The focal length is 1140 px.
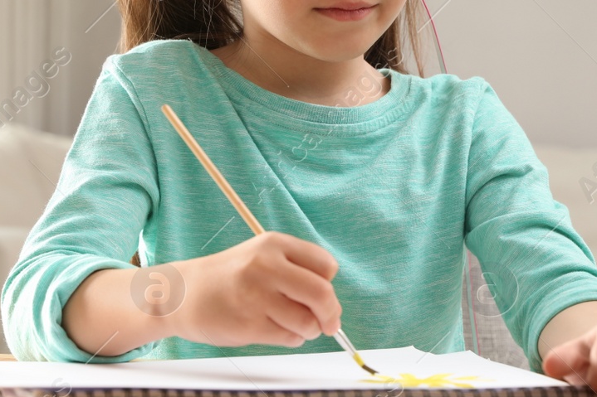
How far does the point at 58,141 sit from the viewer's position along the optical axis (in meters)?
3.22

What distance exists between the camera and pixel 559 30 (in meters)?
3.43

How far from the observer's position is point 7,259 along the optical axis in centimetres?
235

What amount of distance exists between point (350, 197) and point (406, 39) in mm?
341

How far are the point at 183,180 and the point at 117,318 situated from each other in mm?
325

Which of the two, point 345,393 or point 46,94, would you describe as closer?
point 345,393

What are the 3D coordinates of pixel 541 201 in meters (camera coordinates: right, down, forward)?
(0.22, 0.00, 1.05)

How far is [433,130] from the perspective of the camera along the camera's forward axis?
1.15 m

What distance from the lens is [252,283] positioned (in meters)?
0.67

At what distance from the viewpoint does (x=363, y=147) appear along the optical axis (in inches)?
44.0

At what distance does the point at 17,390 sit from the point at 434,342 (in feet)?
1.81

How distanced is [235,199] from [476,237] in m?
0.45

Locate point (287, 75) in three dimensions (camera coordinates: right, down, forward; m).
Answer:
(-0.01, -0.12, 1.16)

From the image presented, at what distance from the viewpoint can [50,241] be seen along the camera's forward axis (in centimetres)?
87

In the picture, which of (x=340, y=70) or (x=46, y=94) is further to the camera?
(x=46, y=94)

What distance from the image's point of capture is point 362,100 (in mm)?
1176

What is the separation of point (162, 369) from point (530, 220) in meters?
0.41

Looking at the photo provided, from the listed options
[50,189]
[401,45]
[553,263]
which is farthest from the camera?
[50,189]

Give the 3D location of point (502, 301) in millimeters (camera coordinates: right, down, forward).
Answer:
(178, 89, 1000)

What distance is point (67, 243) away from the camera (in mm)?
877

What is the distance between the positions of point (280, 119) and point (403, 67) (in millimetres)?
278

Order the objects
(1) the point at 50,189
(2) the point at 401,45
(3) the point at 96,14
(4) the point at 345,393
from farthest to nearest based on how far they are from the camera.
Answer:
(3) the point at 96,14, (1) the point at 50,189, (2) the point at 401,45, (4) the point at 345,393

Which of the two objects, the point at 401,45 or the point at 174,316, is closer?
the point at 174,316
